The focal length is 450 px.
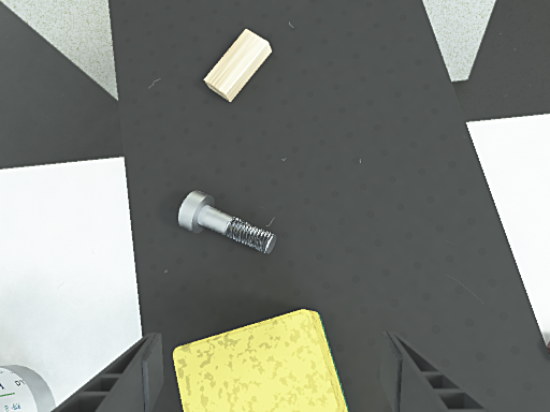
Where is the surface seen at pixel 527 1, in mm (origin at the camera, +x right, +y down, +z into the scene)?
(500, -404, 882)

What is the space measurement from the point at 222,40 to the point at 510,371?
0.824ft

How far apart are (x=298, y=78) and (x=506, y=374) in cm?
19.5

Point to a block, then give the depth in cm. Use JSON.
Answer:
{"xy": [237, 64], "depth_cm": 27.3}

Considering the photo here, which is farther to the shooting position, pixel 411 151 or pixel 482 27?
pixel 482 27

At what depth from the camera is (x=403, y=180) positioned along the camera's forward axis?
24.4cm

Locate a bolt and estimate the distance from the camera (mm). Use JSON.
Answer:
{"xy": [204, 215], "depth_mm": 247}

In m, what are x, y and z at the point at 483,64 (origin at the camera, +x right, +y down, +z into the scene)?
(0.407, -0.275, 0.870)

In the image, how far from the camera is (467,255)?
0.23 m

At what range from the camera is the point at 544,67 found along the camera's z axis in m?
0.84

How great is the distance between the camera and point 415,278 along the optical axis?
0.23 meters

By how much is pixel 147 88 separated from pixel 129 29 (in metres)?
0.05

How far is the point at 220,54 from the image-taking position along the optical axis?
291 millimetres

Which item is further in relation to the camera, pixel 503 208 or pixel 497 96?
pixel 497 96

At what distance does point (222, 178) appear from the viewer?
0.882 ft

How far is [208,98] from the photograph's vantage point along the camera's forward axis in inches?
11.22

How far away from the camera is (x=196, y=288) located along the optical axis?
10.05 inches

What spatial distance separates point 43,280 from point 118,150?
0.78 meters
